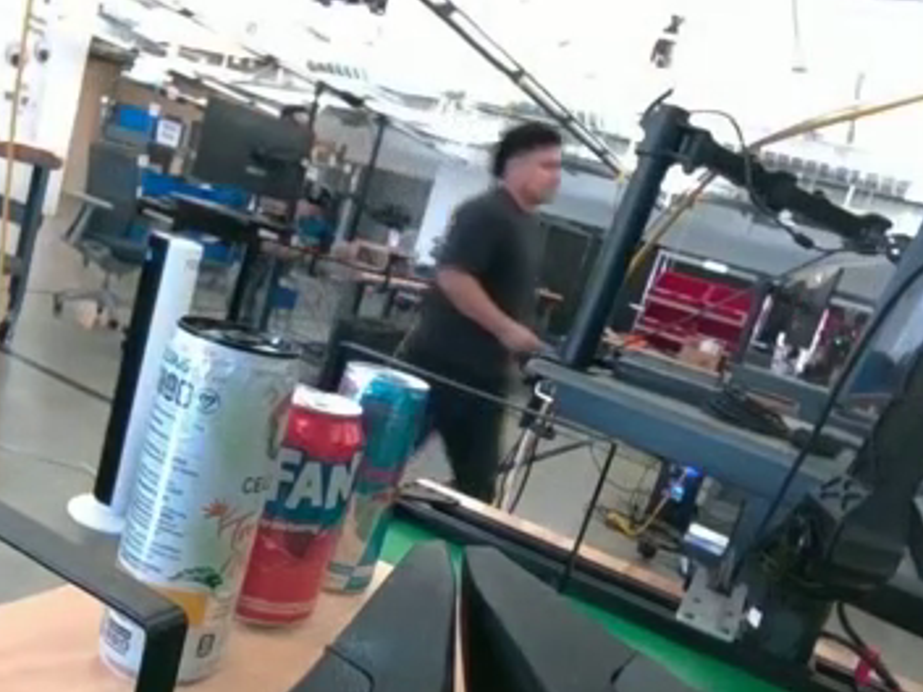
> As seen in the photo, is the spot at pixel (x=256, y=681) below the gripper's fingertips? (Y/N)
Y.
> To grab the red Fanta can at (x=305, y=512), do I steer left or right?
Easy: left.
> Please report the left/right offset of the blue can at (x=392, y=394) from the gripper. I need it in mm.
About 5 mm left.
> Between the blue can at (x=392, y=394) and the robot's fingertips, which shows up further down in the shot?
The robot's fingertips are further down in the shot.
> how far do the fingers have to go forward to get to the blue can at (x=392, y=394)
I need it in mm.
Approx. 380 mm.
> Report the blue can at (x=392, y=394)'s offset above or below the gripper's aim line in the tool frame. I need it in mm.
The up/down offset of the blue can at (x=392, y=394) from the tool axis, in the gripper's own frame, is 94 mm down.
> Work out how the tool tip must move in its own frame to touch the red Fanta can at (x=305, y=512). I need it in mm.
You'd move 48 mm left, 126 mm down and 286 mm forward.
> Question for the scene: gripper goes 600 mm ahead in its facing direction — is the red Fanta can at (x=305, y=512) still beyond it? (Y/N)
N
